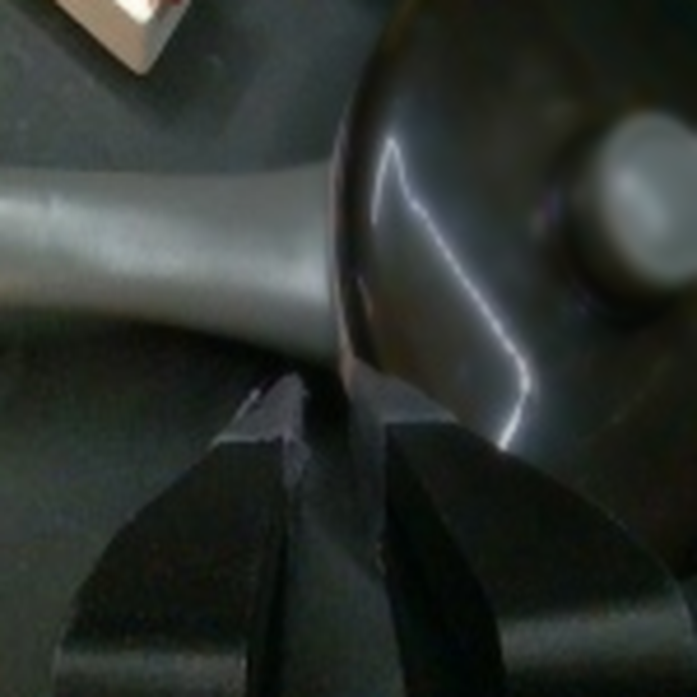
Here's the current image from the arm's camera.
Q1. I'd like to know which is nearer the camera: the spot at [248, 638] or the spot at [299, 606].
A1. The spot at [248, 638]

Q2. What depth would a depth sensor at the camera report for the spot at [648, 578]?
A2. Approximately 0.077 m

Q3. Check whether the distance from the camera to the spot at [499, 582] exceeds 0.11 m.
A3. No

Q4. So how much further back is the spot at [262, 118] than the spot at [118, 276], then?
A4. Approximately 0.045 m

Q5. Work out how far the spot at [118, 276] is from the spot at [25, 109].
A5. Approximately 0.055 m

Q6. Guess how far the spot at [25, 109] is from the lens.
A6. Approximately 0.165 m

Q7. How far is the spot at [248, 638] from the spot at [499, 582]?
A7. Approximately 0.026 m

